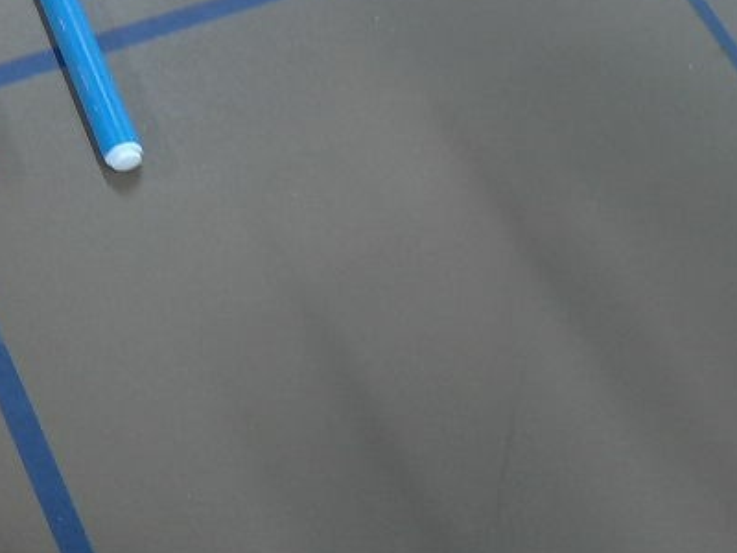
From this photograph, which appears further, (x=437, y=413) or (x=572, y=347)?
(x=572, y=347)

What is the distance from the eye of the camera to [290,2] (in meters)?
0.396

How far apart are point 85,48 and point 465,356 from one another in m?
0.203

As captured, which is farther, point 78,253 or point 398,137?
point 398,137

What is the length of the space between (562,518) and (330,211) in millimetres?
157

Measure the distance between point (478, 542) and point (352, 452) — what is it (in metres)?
0.060

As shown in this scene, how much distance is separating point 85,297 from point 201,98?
0.333 ft

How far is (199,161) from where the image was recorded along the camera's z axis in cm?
35.6

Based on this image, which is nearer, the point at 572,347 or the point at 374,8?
the point at 572,347

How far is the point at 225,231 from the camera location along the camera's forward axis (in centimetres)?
35.0

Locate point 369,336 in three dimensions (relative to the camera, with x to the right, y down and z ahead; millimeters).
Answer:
(0, 24, 352)

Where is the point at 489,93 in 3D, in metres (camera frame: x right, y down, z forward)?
(0.058, -0.088, 0.410)

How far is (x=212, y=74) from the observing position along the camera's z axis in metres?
0.372

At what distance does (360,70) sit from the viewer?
1.291ft

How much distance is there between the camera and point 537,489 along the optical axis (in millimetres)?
351

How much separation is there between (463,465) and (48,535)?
0.515 ft

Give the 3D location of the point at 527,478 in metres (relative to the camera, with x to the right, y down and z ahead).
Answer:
(0.064, 0.081, 0.351)

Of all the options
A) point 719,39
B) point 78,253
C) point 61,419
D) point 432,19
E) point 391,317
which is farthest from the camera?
point 719,39

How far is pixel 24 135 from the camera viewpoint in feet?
1.113

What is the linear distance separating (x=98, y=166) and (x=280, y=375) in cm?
11.3

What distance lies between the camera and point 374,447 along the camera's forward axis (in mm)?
338

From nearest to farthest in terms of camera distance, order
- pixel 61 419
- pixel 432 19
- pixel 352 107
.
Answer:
1. pixel 61 419
2. pixel 352 107
3. pixel 432 19

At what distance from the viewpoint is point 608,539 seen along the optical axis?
353 millimetres
